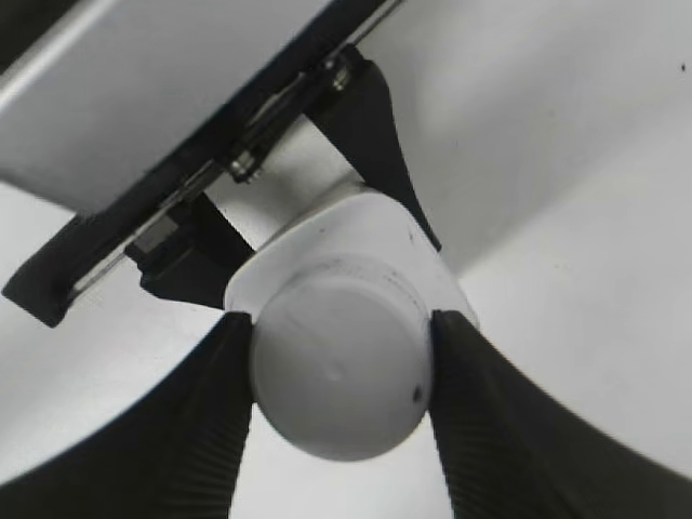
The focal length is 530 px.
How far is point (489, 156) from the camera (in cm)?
21.4
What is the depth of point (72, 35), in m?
0.061
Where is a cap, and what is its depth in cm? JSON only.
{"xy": [337, 373], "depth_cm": 10.2}
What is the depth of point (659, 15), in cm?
19.9
